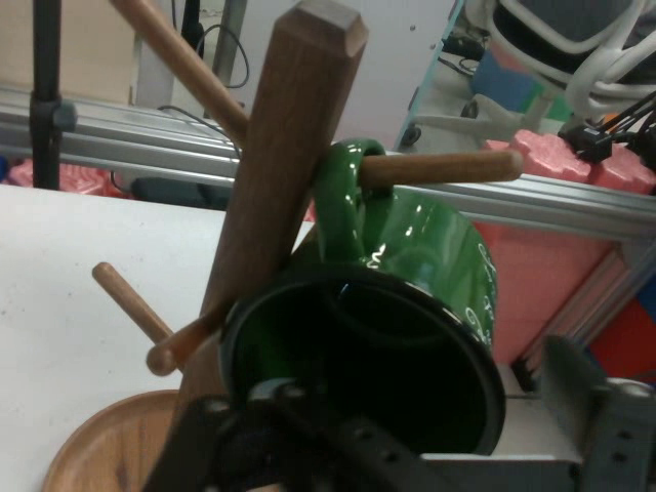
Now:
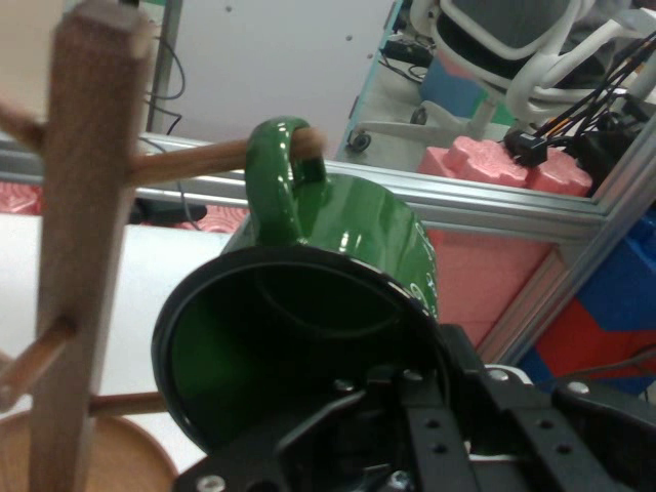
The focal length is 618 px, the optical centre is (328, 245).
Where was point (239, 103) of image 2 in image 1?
hidden
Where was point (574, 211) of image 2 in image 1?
[638, 209]
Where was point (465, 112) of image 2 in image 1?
[519, 106]
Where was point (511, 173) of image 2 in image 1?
[574, 168]
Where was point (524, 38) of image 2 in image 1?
[586, 31]
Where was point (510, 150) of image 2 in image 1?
[573, 145]
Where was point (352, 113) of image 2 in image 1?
[411, 104]
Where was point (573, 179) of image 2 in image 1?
[637, 176]
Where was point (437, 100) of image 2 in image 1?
[489, 94]
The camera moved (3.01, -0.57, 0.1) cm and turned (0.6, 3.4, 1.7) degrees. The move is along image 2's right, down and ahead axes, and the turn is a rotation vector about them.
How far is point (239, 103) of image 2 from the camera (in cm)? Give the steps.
In image 1: hidden, so can't triangulate
Depth by eye ≈ 101.5 cm
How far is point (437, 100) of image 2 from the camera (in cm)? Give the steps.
In image 1: (489, 94)
Lens distortion: small
Without the rotation = (489, 94) rotated by (-0.6, -3.4, -1.7) degrees = (446, 99)
Parallax in x = 446 − 437 = 9 px, too small to triangulate
Depth by eye ≈ 261.5 cm
